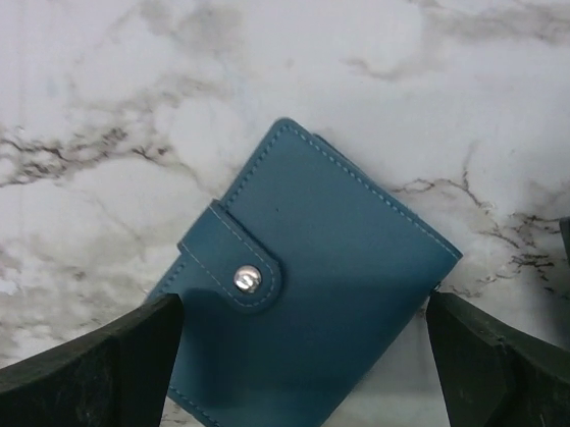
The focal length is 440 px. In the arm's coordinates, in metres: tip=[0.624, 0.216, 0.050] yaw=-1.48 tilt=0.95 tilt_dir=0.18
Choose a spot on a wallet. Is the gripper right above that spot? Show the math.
Wallet: at (311, 265)
Going straight down, the gripper lands at: (306, 301)
Gap right in the picture: about 0.002 m
Gap up in the picture: about 0.012 m
Picture right, in the arm's axes = (cos(yaw), sin(yaw)) = (cos(-1.48), sin(-1.48)) = (0.091, -0.996)
Picture up, in the arm's axes = (-sin(yaw), cos(yaw)) = (0.996, 0.091)
Move = gap right * picture right + gap up * picture up = 0.002 * (0.091, -0.996) + 0.012 * (0.996, 0.091) = (0.012, -0.001) m
New position = tip + move = (0.624, 0.216) + (0.012, -0.001) = (0.636, 0.215) m
Distance to move = sqrt(0.012^2 + (-0.001)^2) = 0.012 m
Lined up (within 0.02 m)? 0.012 < 0.02, so yes
